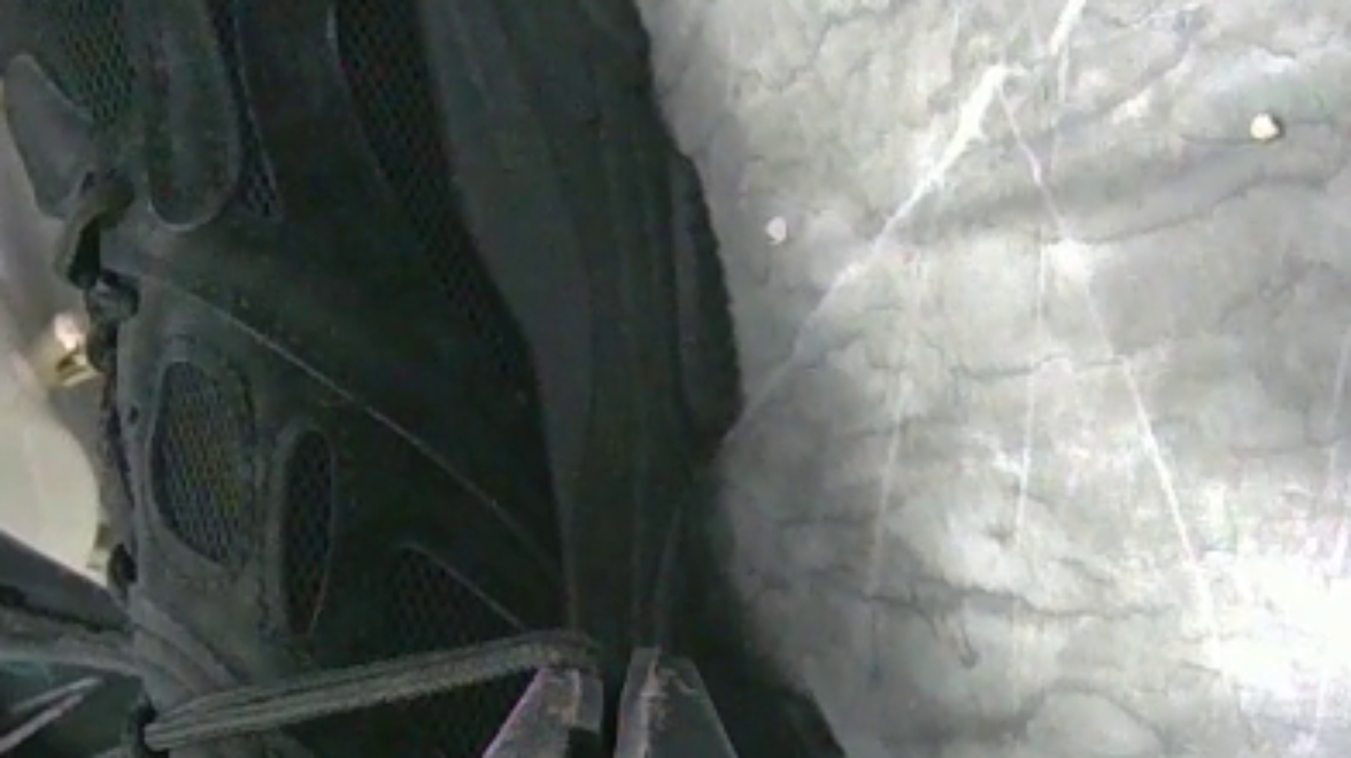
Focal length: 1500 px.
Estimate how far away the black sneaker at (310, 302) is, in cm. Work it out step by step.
Real size ≈ 9.1 cm
Opposite edges: (93, 344), (709, 225)
Size in pixels = √((709 - 93)² + (344 - 225)²) = 627 px
Depth = focal length · real size / size in pixels = 1500 · 9.1 / 627 = 21.8 cm
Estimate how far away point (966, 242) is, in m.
0.17
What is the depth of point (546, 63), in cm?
20.3
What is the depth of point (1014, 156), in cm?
16.0
